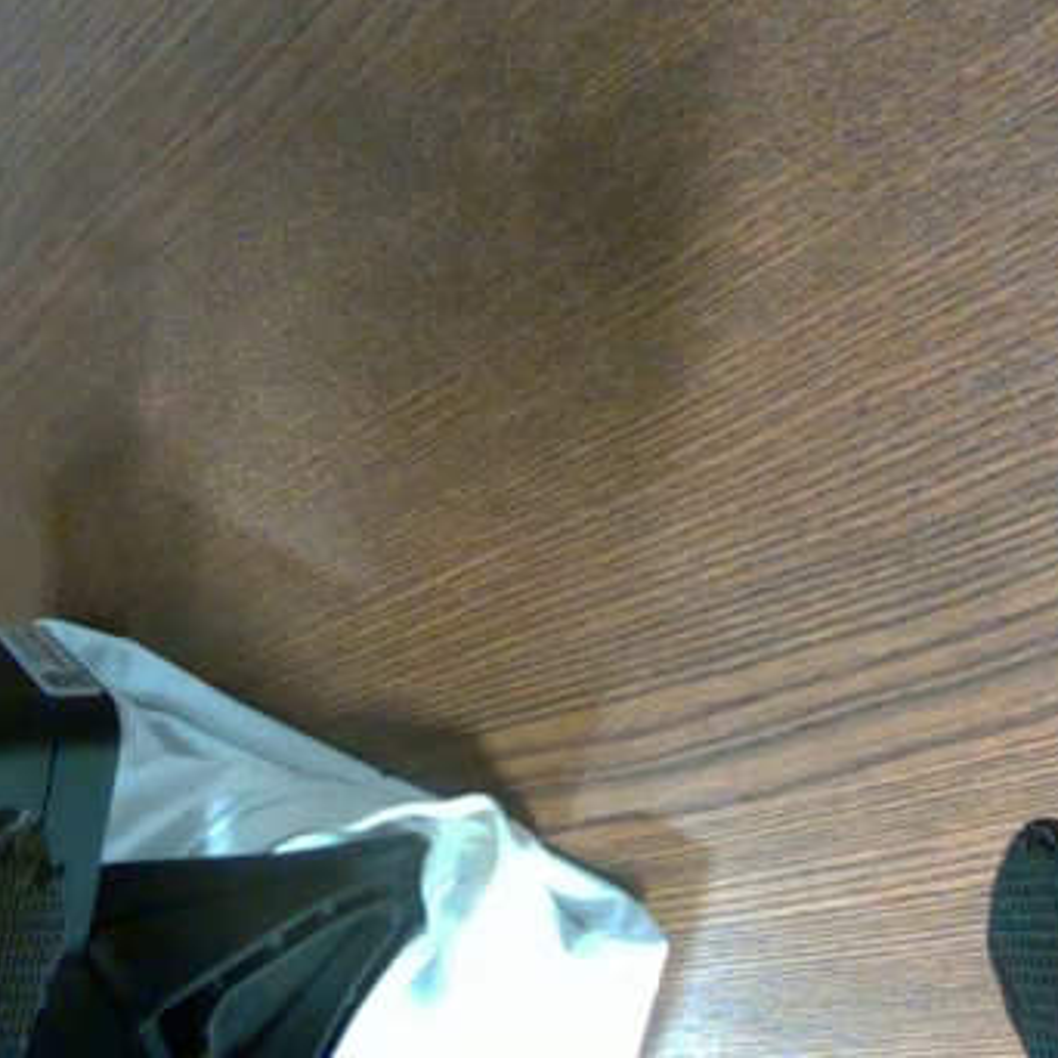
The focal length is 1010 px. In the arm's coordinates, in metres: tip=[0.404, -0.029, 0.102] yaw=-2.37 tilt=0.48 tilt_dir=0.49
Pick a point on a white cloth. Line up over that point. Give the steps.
White cloth: at (524, 979)
Going straight down, the gripper lands at: (790, 527)
Gap right in the picture ≈ -0.049 m
Gap up in the picture ≈ -0.113 m
Picture right, in the arm's axes = (cos(yaw), sin(yaw)) = (cos(-2.37), sin(-2.37)) = (-0.717, -0.697)
Picture up, in the arm's axes = (-sin(yaw), cos(yaw)) = (0.697, -0.717)
Move = gap right × picture right + gap up × picture up = -0.049 × (-0.717, -0.697) + (-0.113) × (0.697, -0.717) = (-0.044, 0.115) m
New position = tip + move = (0.404, -0.029) + (-0.044, 0.115) = (0.360, 0.086) m
Length of the move = √((-0.044)² + 0.115²) = 0.123 m
Lined up already (within 0.02 m)? 0.123 ≥ 0.02, so no
